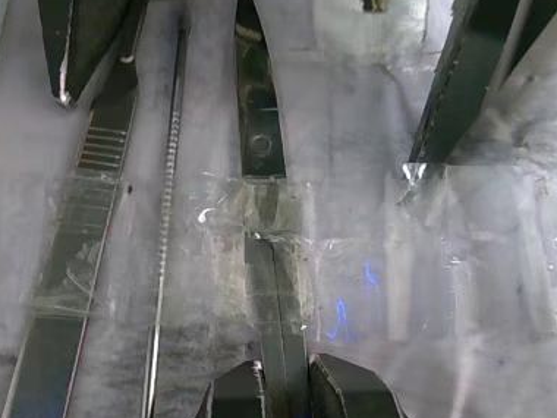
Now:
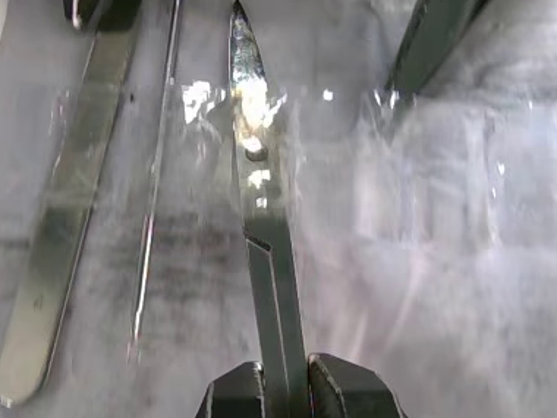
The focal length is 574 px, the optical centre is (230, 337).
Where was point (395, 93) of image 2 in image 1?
[422, 164]
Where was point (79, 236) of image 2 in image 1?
[75, 351]
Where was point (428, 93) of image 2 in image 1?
[461, 157]
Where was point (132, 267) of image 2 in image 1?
[137, 387]
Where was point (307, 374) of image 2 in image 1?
on the gripper
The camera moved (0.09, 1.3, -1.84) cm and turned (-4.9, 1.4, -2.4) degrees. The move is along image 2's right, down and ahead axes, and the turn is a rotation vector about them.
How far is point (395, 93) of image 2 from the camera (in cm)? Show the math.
Same point in image 1: (422, 164)
Lens distortion: small
With the camera's turn undone = (422, 164) rotated by (4.9, -1.4, 2.4) degrees = (420, 119)
Disparity in y = 119 − 93 = 26 px
Pixels from centre = 119 − 337 = -218 px
Depth = (focal length × move down − pixels from centre × move ahead) / disparity = (574 × 1.3 − (-218) × (-1.84)) / 26 = (746.2 − 401.12) / 26 = 345.08 / 26 = 13.3 cm
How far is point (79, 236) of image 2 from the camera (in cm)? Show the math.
Same point in image 1: (75, 351)
Lens distortion: small
With the camera's turn undone = (75, 351) rotated by (4.9, -1.4, 2.4) degrees = (60, 295)
Disparity in y = 295 − 236 = 59 px
Pixels from centre = 295 − 337 = -42 px
Depth = (focal length × move down − pixels from centre × move ahead) / disparity = (574 × 1.3 − (-42) × (-1.84)) / 59 = (746.2 − 77.28) / 59 = 668.92 / 59 = 11.3 cm
